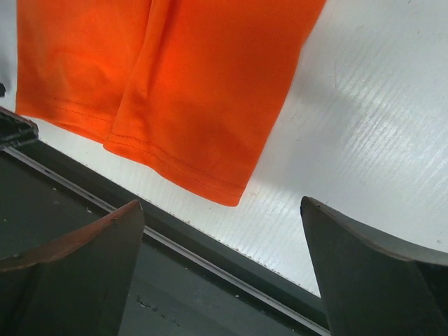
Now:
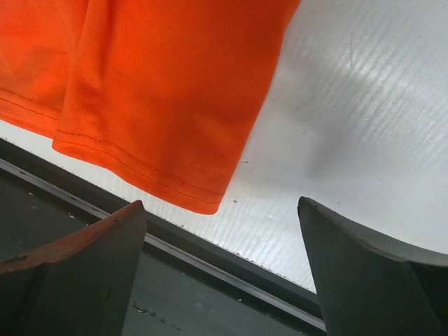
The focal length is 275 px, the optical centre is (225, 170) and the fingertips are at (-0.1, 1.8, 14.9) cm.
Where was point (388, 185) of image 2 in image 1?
[366, 186]
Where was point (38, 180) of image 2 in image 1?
[60, 179]
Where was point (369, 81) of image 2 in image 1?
[350, 99]
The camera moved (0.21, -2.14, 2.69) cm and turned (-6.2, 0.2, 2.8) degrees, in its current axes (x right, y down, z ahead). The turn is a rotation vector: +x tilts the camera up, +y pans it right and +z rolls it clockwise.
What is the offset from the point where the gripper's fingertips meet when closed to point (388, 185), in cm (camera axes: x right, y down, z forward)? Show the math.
In image 1: (366, 186)
Lens distortion: small
Without the rotation = (366, 186) rotated by (6.2, -0.2, -2.8) degrees = (365, 149)
Parallax in y = 149 − 185 = -36 px
Pixels from centre = 149 − 170 = -21 px
Depth = (focal length × move down − pixels from centre × move ahead) ÷ parallax = (275 × (-2.14) − (-21) × 2.69) ÷ (-36) = (-588.5 − (-56.49)) ÷ (-36) = -532.01 ÷ (-36) = 14.8 cm
Right of the camera = (x − centre x) × depth ÷ focal length = (388 − 225) × 14.8 ÷ 275 = 8.8 cm
Down from the camera = (y − centre y) × depth ÷ focal length = (185 − 170) × 14.8 ÷ 275 = 0.8 cm
Offset = (right, down, depth) − fingertips = (8.8, 0.8, 14.8) − (-0.1, 1.8, 14.9) = (8.9, -1.0, -0.1) cm
Between the fingers? no
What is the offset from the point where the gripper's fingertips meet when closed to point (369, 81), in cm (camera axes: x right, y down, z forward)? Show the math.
In image 1: (350, 99)
Lens distortion: small
Without the rotation = (350, 99) rotated by (6.2, -0.2, -2.8) degrees = (349, 60)
Parallax in y = 60 − 81 = -21 px
Pixels from centre = 60 − 170 = -110 px
Depth = (focal length × move down − pixels from centre × move ahead) ÷ parallax = (275 × (-2.14) − (-110) × 2.69) ÷ (-21) = (-588.5 − (-295.9)) ÷ (-21) = -292.6 ÷ (-21) = 13.9 cm
Right of the camera = (x − centre x) × depth ÷ focal length = (369 − 225) × 13.9 ÷ 275 = 7.3 cm
Down from the camera = (y − centre y) × depth ÷ focal length = (81 − 170) × 13.9 ÷ 275 = -4.5 cm
Offset = (right, down, depth) − fingertips = (7.3, -4.5, 13.9) − (-0.1, 1.8, 14.9) = (7.4, -6.3, -1.0) cm
Between the fingers? no
